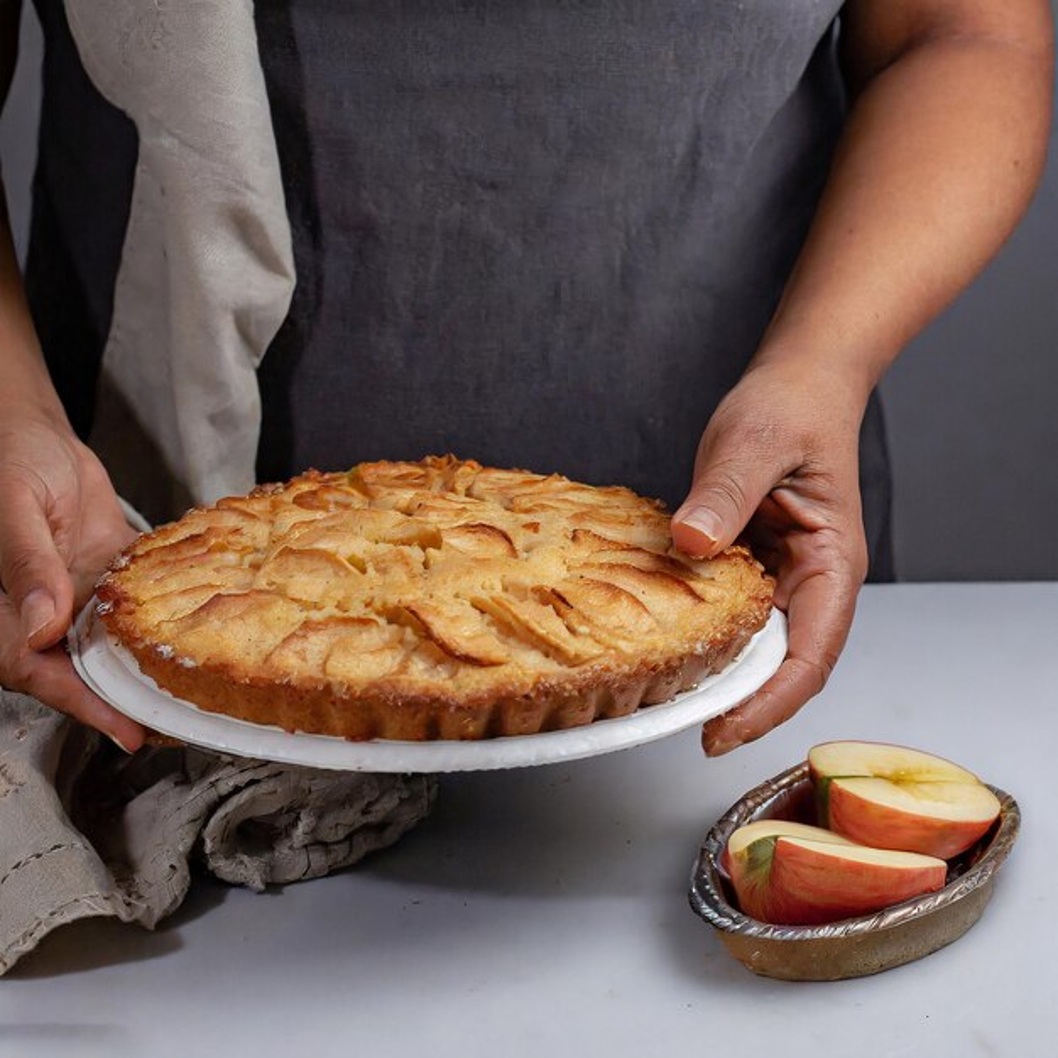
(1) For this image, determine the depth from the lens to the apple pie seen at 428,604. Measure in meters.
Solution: 0.856 m
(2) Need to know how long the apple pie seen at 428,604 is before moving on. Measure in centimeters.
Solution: 25.8 cm
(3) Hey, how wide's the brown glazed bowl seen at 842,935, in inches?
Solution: 3.2 in
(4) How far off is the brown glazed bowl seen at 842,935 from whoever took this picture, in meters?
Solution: 0.804 m
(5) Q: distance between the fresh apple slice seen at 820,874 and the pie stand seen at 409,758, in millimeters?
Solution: 155 mm
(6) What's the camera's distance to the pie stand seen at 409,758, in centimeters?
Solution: 80.3 cm
